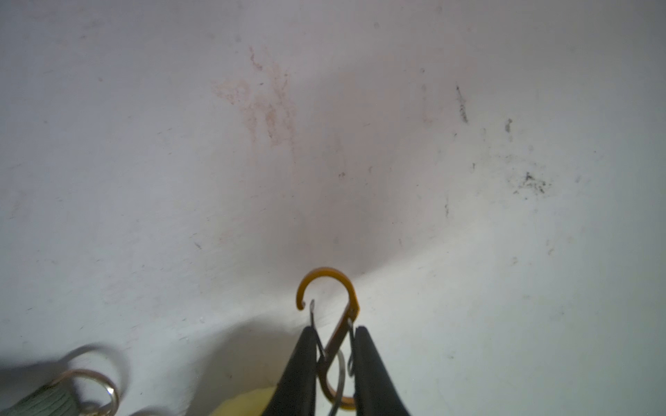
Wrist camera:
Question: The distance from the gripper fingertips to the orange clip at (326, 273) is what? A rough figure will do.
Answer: 4 centimeters

